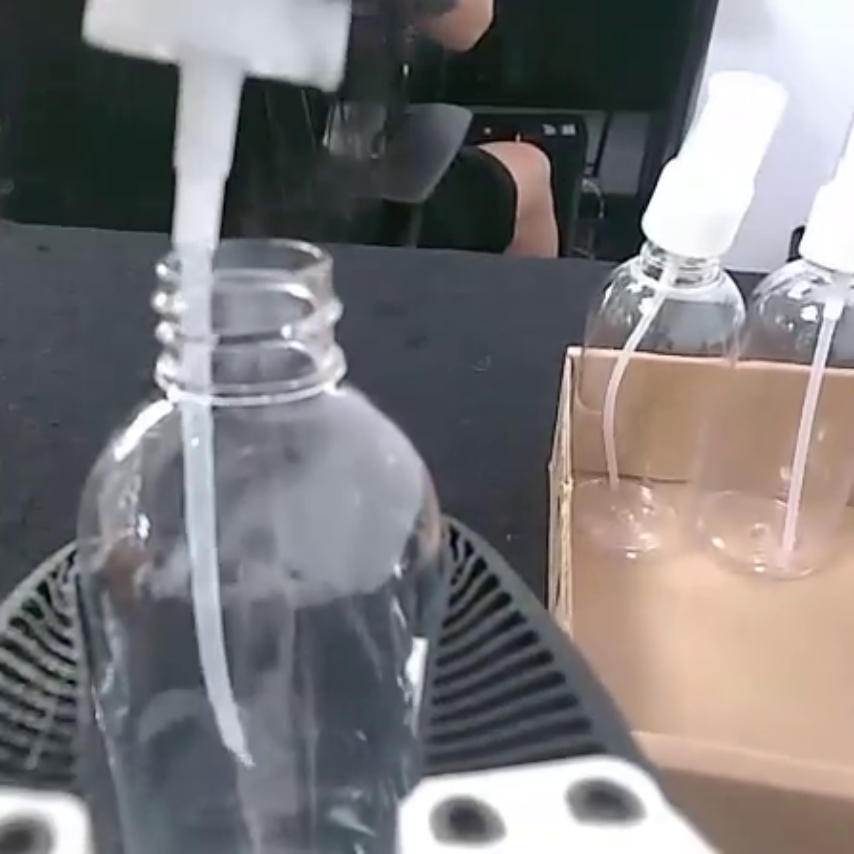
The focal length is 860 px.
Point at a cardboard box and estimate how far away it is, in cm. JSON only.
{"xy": [776, 700], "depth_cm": 28.4}
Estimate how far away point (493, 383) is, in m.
0.416
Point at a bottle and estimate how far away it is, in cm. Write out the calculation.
Position in the image: (255, 696)
Endpoints: (79, 547), (442, 547)
Span in pixels = 442 - 79 = 363 px
True span ≈ 4.5 cm
Distance from the camera = focal length × true span / span in pixels = 860 × 4.5 / 363 = 10.7 cm
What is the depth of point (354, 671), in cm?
10.3
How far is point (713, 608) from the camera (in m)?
0.315
